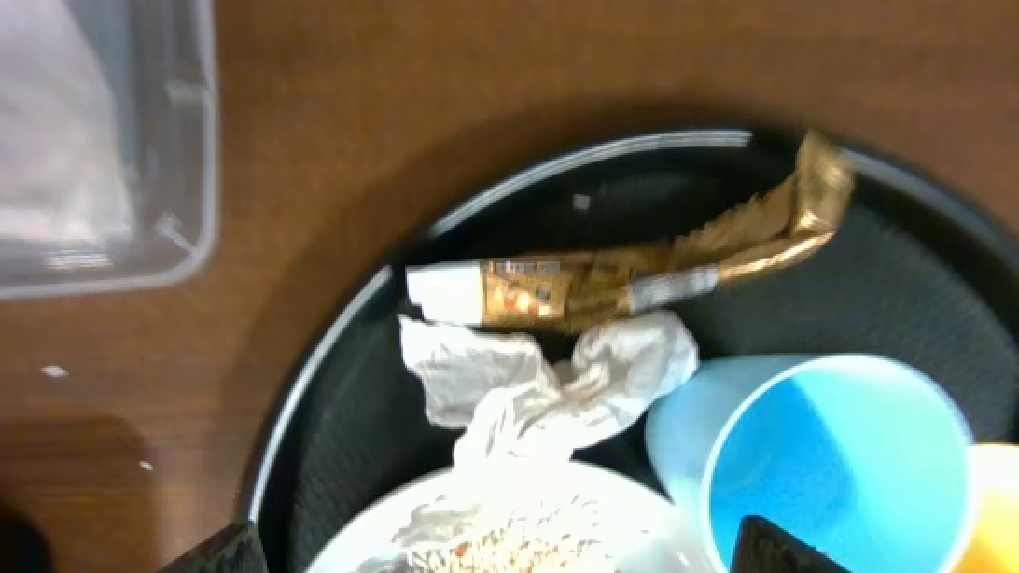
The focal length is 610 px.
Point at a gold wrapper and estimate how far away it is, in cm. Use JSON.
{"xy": [573, 290], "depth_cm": 20.4}
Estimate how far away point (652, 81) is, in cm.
24.1
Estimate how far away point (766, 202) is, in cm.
21.9
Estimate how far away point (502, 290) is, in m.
0.200
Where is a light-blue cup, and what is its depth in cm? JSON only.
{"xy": [810, 441], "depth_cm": 22.2}
